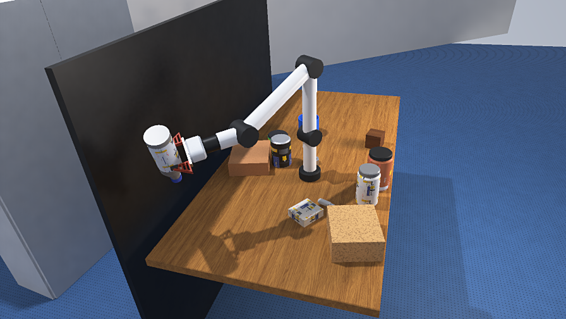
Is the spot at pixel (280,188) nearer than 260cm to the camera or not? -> yes
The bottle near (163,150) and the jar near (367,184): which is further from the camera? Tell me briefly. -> The jar is the farther one.
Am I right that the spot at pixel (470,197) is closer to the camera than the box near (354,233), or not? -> no
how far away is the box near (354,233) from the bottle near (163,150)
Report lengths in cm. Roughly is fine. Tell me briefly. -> Roughly 53cm in a straight line.
